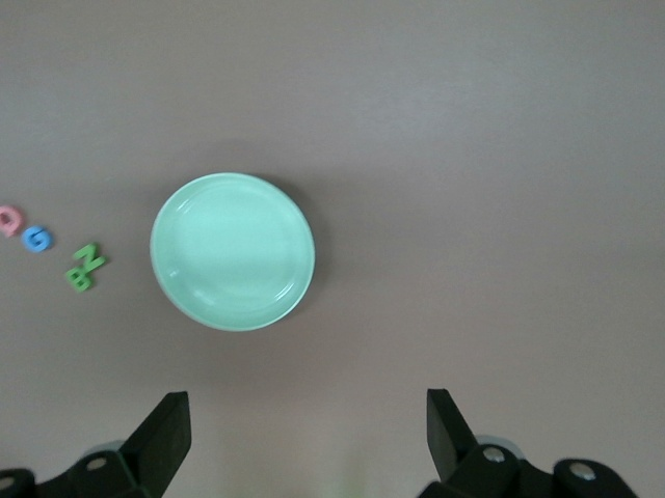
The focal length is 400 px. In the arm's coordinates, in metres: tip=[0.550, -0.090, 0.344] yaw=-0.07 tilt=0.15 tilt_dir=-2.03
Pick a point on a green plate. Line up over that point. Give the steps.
Green plate: pixel (232, 243)
Spot straight below the gripper: (338, 228)
Error right in the image ≈ -0.134 m
Error up in the image ≈ -0.017 m
Image right, in the arm's axes = (cos(yaw), sin(yaw)) = (cos(-0.07), sin(-0.07)) = (0.998, -0.070)
Image up, in the arm's axes = (-sin(yaw), cos(yaw)) = (0.070, 0.998)
Move = error right × image right + error up × image up = -0.134 × (0.998, -0.070) + (-0.017) × (0.070, 0.998) = (-0.135, -0.008) m
Target = tip + move = (0.550, -0.090) + (-0.135, -0.008) = (0.415, -0.098) m
Length of the move = √((-0.135)² + (-0.008)²) = 0.135 m
Lined up already (within 0.02 m)? 0.135 ≥ 0.02, so no
